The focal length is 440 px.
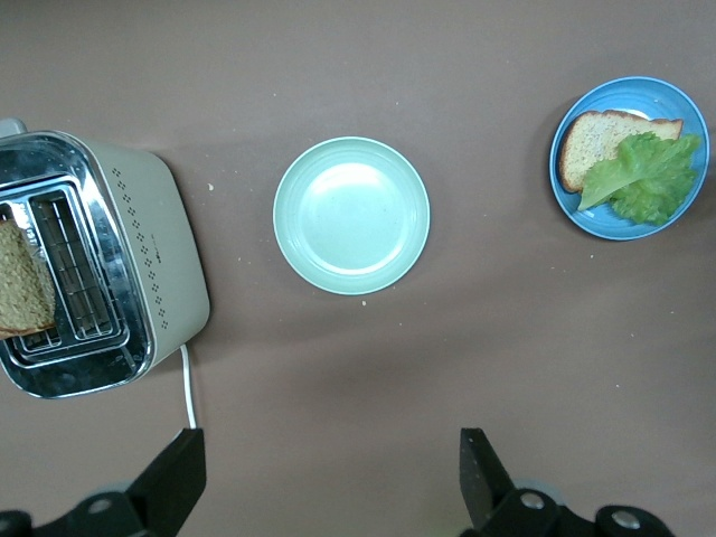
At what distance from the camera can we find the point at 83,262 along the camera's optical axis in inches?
15.96

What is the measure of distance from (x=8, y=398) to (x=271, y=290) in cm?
41.4

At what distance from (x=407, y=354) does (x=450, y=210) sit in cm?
20.4

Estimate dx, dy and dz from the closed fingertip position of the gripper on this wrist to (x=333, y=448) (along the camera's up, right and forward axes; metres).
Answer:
(-0.191, -0.030, 0.462)

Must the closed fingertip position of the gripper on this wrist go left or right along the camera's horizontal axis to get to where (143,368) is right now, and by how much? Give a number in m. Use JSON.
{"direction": "left", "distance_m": 0.203}

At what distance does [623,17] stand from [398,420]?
0.600 m

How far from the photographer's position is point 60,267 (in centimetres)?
40.3

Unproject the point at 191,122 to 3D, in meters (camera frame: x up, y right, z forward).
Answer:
(0.194, -0.218, 0.554)

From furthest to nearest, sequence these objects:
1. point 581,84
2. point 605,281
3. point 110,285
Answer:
1. point 605,281
2. point 581,84
3. point 110,285

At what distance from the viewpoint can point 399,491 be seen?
2.091 feet

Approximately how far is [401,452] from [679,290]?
0.448 meters

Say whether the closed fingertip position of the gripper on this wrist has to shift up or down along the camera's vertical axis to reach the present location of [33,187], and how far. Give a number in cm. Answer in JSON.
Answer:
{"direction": "up", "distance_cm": 13.9}

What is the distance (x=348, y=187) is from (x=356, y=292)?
13.7 centimetres

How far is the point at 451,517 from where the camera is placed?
644 mm

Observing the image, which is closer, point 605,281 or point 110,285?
point 110,285

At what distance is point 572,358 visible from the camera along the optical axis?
0.603m

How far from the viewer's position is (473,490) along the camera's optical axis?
13.0cm

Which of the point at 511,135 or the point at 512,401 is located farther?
the point at 512,401

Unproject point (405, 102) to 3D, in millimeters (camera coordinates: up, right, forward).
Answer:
(217, 56, 550)

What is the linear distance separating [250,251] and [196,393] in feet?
0.722

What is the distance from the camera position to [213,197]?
56.9 cm

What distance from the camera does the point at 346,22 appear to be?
534mm

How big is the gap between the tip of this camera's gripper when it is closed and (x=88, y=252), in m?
0.344

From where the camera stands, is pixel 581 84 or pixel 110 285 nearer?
pixel 110 285

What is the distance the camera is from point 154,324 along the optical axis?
1.402 feet

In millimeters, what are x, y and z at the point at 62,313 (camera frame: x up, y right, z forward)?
(-39, -286, 410)

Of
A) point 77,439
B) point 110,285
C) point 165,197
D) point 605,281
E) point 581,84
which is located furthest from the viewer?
point 77,439
